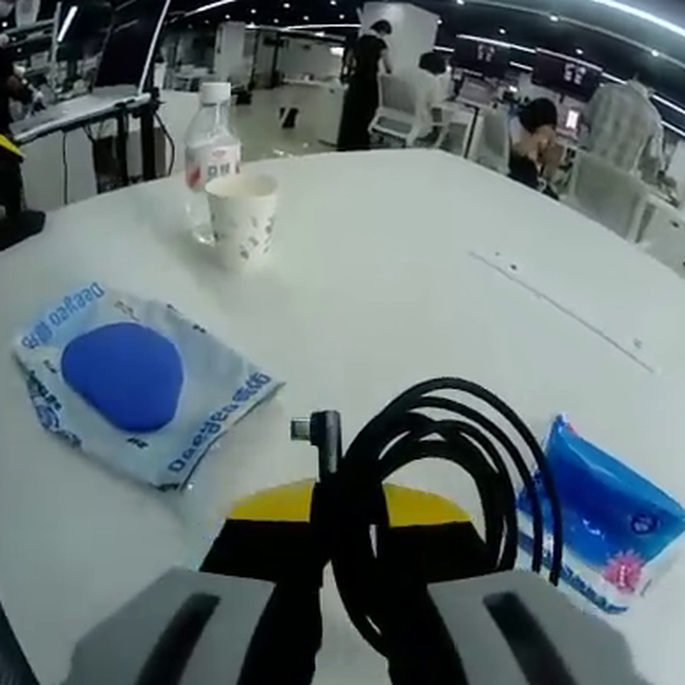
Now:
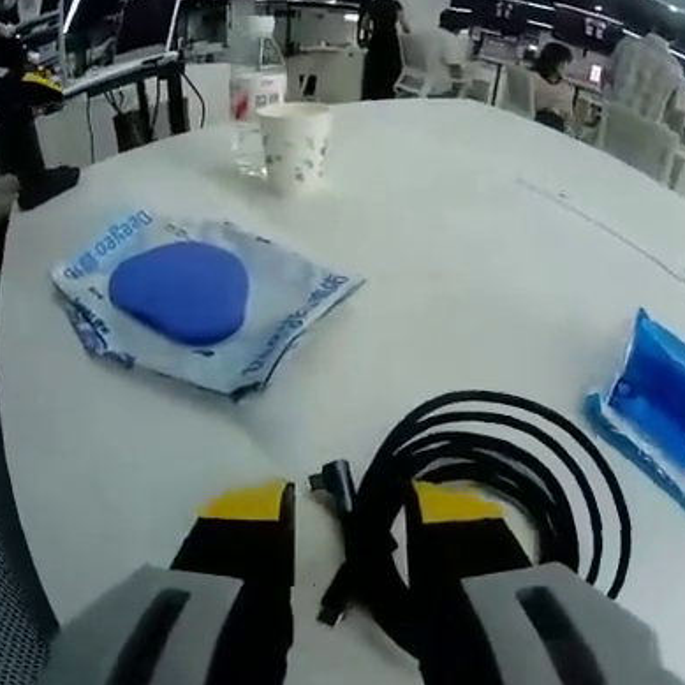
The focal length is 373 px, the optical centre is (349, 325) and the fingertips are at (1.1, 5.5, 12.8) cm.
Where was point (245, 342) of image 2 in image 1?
[174, 436]
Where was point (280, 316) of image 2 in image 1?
[206, 414]
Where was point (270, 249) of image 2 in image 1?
[204, 339]
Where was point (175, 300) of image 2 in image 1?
[116, 385]
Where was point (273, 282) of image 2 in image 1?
[204, 376]
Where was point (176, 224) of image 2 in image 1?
[125, 301]
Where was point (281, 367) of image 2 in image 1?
[202, 468]
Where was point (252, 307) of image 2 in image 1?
[183, 400]
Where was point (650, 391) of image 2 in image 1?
[567, 492]
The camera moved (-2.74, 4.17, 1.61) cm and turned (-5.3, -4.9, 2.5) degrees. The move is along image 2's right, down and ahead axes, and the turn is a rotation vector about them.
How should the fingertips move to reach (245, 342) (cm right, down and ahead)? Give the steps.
Same point in image 1: (174, 436)
Lens distortion: too large to triangulate
Depth by eye ≈ 19.2 cm
Right of the camera = (x - centre x) * depth / focal length = (245 - 349) * 19.2 / 373 = -5.4 cm
Down from the camera = (y - centre y) * depth / focal length = (342 - 325) * 19.2 / 373 = 0.9 cm
Offset = (right, down, depth) - fingertips = (-5.4, 0.9, 19.2) - (1.1, 5.5, 12.8) = (-6.5, -4.6, 6.4) cm
Between the fingers? no
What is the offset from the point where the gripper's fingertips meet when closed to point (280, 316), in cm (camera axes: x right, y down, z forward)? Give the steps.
Same point in image 1: (206, 414)
Lens distortion: too large to triangulate
Depth by eye ≈ 20.2 cm
Right of the camera = (x - centre x) * depth / focal length = (280 - 349) * 20.2 / 373 = -3.7 cm
Down from the camera = (y - centre y) * depth / focal length = (316 - 325) * 20.2 / 373 = -0.5 cm
Offset = (right, down, depth) - fingertips = (-3.7, -0.5, 20.2) - (1.1, 5.5, 12.8) = (-4.8, -6.0, 7.4) cm
Between the fingers? no
